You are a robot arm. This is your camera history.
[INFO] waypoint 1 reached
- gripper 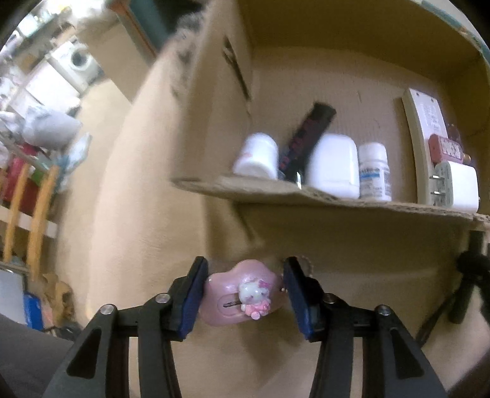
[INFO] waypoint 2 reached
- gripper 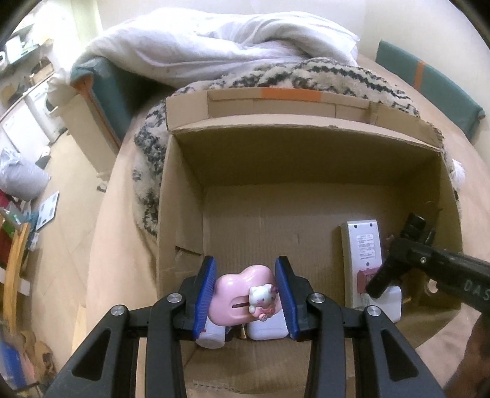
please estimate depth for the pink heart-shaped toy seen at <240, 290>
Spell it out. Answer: One hundred four millimetres
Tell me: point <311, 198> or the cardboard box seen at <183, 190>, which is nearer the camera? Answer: The cardboard box seen at <183, 190>
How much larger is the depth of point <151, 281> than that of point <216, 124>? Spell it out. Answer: Sixty-three millimetres
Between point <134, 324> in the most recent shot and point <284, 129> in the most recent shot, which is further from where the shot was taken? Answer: Point <284, 129> in the most recent shot
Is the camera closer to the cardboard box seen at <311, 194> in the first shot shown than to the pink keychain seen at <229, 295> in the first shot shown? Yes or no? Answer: Yes
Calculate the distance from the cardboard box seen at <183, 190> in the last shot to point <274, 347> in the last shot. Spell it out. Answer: One hundred eighty millimetres
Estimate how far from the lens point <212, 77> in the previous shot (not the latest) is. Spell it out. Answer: Seventy-eight millimetres
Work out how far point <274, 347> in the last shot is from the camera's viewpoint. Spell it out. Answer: One hundred fifty-eight millimetres
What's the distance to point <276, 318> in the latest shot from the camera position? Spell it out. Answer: One hundred sixty-four millimetres
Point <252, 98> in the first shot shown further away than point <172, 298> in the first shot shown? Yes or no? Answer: Yes
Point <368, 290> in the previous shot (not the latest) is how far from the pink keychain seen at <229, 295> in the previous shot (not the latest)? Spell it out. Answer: Ninety-seven millimetres
